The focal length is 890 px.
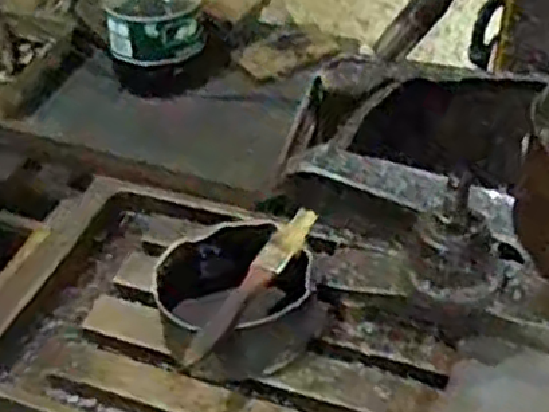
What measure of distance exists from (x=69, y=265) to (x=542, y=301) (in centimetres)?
36.5

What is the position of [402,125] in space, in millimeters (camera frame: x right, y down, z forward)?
(121, -76, 865)

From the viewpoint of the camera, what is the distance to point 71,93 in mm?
1645

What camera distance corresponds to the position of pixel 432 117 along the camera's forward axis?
2.833ft

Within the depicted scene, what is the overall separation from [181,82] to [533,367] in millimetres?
1173

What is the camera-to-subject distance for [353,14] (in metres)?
1.931

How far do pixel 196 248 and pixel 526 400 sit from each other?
246 millimetres

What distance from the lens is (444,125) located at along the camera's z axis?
0.863 metres

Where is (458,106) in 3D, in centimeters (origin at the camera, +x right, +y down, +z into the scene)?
(17.3, -9.2, 86.1)

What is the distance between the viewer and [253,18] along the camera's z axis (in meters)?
1.783

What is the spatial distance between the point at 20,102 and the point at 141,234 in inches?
41.32

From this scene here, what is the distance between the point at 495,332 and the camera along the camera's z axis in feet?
1.998

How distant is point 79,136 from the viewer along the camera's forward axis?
5.448ft

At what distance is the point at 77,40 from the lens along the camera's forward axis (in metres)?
1.854

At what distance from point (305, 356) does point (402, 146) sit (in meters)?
0.314

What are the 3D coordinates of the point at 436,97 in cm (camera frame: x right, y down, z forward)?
(15.2, -10.1, 85.9)

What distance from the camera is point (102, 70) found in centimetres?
163.5
